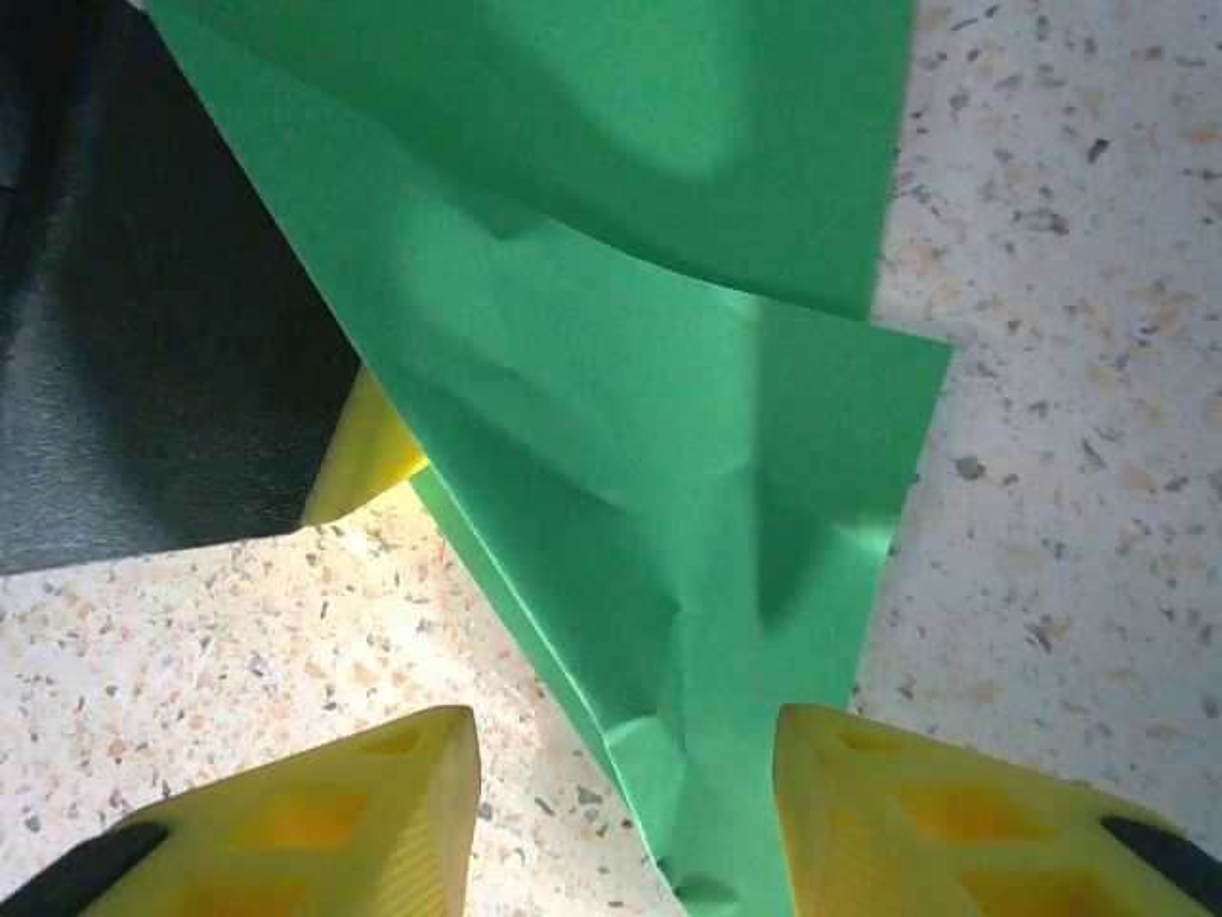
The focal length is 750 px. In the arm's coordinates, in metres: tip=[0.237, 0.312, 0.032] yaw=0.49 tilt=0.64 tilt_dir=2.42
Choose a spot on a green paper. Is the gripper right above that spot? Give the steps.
Green paper: at (673, 453)
Where the gripper would land: (652, 719)
Gap right in the picture: about 0.005 m
Gap up in the picture: about 0.038 m
Picture right, in the arm's axes = (cos(yaw), sin(yaw)) = (cos(0.49), sin(0.49)) = (0.882, 0.471)
Picture up, in the arm's axes = (-sin(yaw), cos(yaw)) = (-0.471, 0.882)
Move = gap right * picture right + gap up * picture up = 0.005 * (0.882, 0.471) + 0.038 * (-0.471, 0.882) = (-0.013, 0.036) m
New position = tip + move = (0.237, 0.312) + (-0.013, 0.036) = (0.224, 0.348) m
Distance to move = sqrt((-0.013)^2 + 0.036^2) = 0.038 m
Lined up (within 0.02 m)? 0.038 >= 0.02, so no
